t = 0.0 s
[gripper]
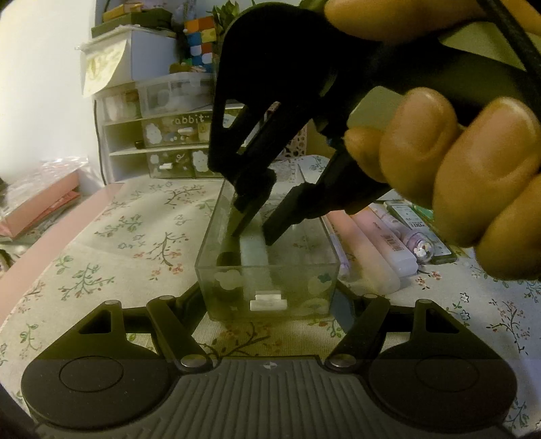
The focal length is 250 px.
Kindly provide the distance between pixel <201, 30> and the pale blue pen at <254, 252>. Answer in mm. Just about 365 mm.
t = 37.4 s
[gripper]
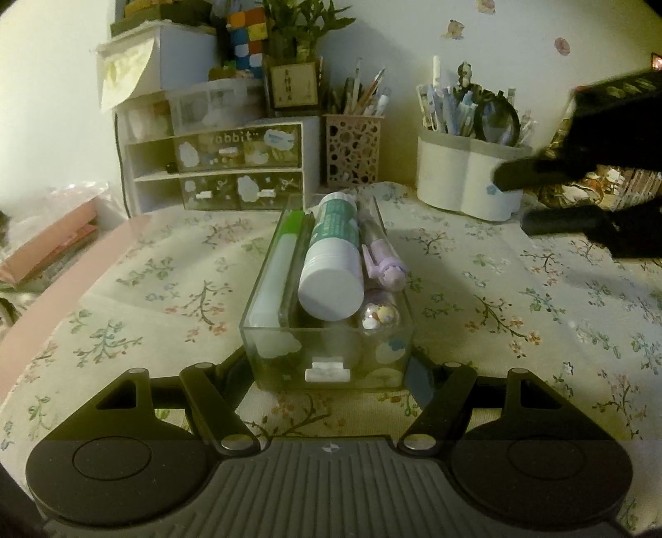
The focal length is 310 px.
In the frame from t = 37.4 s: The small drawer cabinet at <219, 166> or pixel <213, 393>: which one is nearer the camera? Going with pixel <213, 393>.
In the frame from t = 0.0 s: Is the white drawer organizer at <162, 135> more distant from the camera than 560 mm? no
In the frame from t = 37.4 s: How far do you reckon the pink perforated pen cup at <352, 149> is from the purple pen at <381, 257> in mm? About 271 mm.
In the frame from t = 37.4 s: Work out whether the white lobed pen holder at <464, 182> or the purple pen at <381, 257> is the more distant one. The white lobed pen holder sits farther back.
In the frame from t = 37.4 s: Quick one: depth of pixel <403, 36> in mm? I'd say 319 mm.
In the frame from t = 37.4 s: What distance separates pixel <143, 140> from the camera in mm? Roughly 272 mm.
